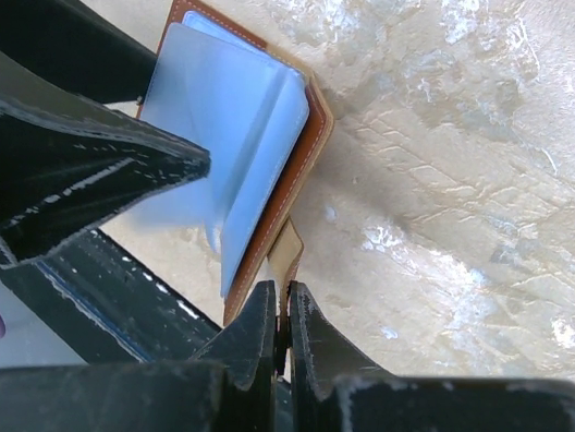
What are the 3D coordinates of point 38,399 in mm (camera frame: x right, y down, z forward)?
(-19, 14, 32)

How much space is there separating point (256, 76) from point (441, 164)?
0.096 m

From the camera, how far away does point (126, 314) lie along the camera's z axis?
30.4 cm

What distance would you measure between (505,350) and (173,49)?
22.0 cm

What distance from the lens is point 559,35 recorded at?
0.536 ft

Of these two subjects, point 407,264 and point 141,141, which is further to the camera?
point 407,264

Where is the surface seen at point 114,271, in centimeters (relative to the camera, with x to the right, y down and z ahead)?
(-12.2, 3.9, 30.1)

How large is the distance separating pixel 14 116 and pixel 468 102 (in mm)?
164

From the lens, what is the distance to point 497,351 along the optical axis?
0.199m

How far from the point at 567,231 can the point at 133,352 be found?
28.1 centimetres

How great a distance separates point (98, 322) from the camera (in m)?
0.317

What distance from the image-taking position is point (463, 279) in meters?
0.199

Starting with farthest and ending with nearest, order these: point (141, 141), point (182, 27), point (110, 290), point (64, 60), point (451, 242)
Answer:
point (110, 290) > point (182, 27) > point (451, 242) > point (64, 60) > point (141, 141)

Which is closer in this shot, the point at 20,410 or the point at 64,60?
the point at 20,410

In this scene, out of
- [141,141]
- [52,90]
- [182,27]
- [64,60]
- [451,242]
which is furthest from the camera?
[182,27]

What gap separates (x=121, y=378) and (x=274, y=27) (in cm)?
20.7

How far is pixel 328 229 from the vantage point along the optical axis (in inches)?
8.80

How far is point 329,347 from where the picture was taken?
86 millimetres

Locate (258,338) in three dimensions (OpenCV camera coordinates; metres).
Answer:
(-0.006, 0.026, 0.091)

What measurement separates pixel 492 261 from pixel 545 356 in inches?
1.97

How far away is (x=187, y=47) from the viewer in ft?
0.722

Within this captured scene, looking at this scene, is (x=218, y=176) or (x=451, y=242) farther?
(x=218, y=176)

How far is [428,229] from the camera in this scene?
0.201m
